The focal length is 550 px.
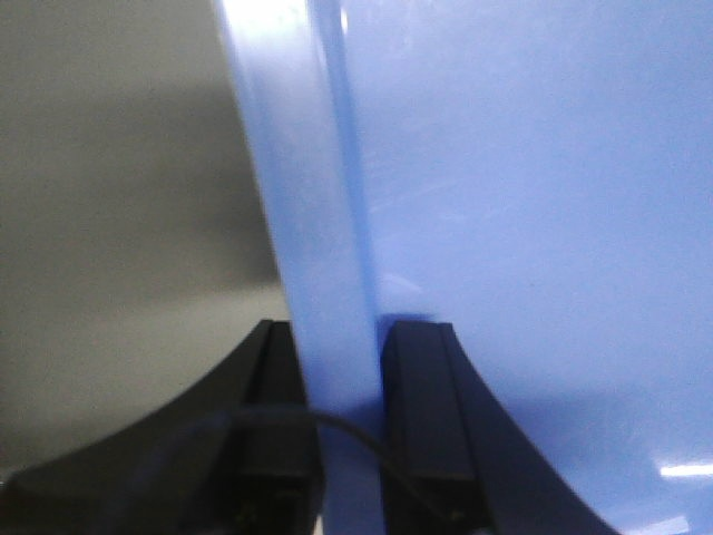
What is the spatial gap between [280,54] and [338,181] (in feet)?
0.061

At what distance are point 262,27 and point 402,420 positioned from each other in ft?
0.186

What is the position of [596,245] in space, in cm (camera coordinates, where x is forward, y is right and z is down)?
(13.0, 5.9, 0.1)

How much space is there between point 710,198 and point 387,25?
0.084 metres

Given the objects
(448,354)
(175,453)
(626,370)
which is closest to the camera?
(175,453)

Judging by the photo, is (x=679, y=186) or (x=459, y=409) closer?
(x=459, y=409)

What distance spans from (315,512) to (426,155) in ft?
0.239

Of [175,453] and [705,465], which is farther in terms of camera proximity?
[705,465]

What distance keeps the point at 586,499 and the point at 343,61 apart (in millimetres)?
137

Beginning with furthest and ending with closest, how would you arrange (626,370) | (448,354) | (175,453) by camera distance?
(626,370), (448,354), (175,453)

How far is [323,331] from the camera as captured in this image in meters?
0.086

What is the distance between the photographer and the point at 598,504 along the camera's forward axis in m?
0.157

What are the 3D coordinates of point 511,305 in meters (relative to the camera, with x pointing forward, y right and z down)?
(0.133, 0.041, 0.015)

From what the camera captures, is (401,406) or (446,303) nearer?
(401,406)

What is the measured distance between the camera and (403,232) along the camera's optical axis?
125 millimetres

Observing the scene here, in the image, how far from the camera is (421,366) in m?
0.095

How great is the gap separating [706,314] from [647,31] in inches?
2.80

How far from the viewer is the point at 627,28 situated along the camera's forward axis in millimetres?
114

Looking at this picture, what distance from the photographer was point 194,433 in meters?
0.073

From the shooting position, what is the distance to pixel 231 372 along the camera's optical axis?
0.090m

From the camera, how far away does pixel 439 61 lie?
11.2 centimetres

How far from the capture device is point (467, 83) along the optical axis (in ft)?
0.376

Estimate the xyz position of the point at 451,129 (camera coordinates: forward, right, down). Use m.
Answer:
(0.118, 0.023, -0.024)
